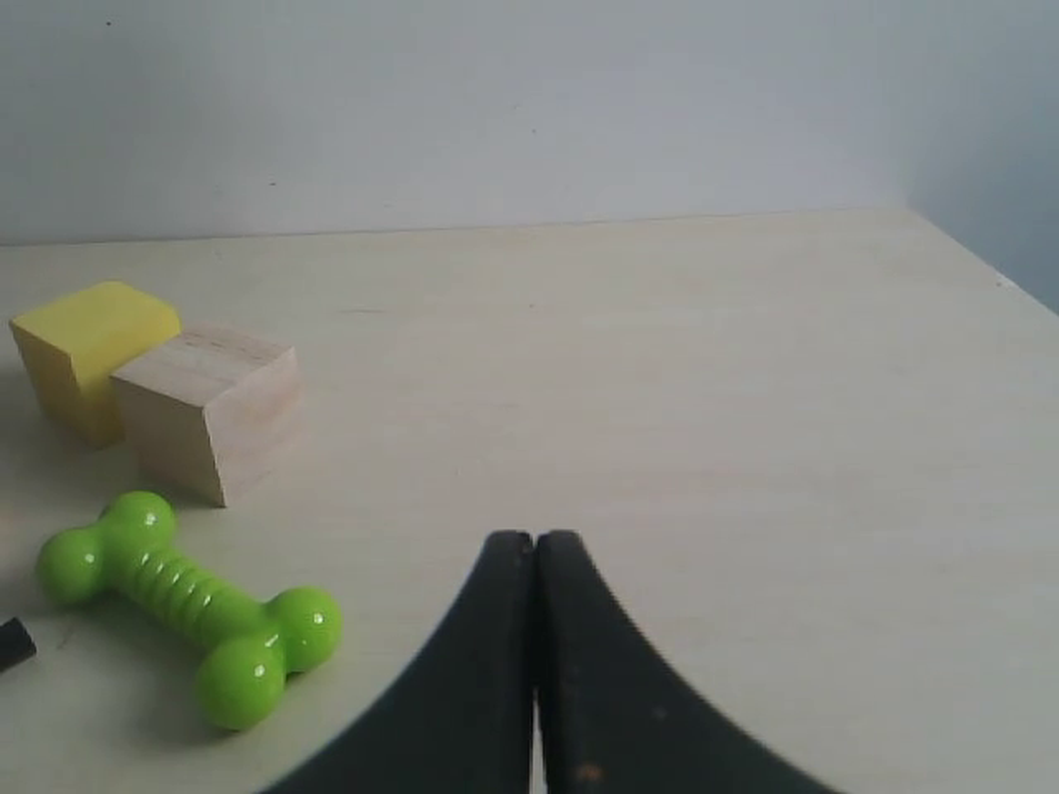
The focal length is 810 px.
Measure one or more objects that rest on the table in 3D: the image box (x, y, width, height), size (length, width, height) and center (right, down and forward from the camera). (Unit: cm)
1. green bone toy: [36, 491, 305, 238], [12.2, 5.3, 2.9], [-13.3, 8.3, 32.7] cm

